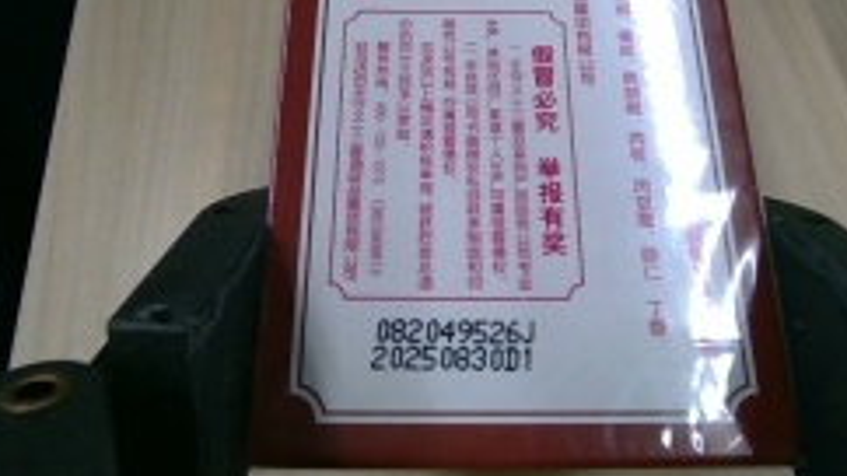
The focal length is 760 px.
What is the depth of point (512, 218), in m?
0.078
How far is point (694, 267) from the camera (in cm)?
7.7
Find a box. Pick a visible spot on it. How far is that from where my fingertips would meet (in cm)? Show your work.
Where the fingertips would meet: pixel (492, 244), depth ≈ 11.2 cm
Box: pixel (523, 316), depth ≈ 7.5 cm
Forward = object depth - fingertip depth = 7.5 - 11.2 = -3.7 cm
Right of the fingertips ≈ 0.0 cm
Down from the fingertips ≈ 0.4 cm
Straight-line distance = √(forward² + right² + down²) = √((-3.7)² + 0.0² + 0.4²) = 3.7 cm
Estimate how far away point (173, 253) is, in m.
0.075
